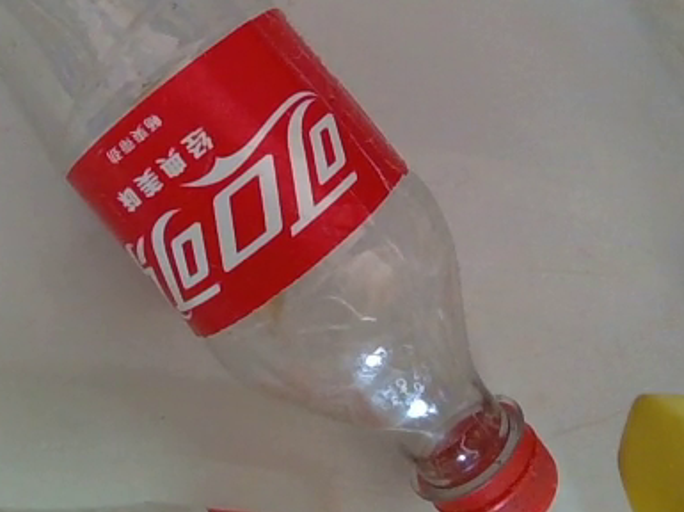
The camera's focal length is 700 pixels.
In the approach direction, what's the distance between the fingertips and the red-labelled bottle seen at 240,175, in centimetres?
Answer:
about 5.0 centimetres
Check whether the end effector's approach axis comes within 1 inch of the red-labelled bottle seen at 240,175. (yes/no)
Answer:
yes
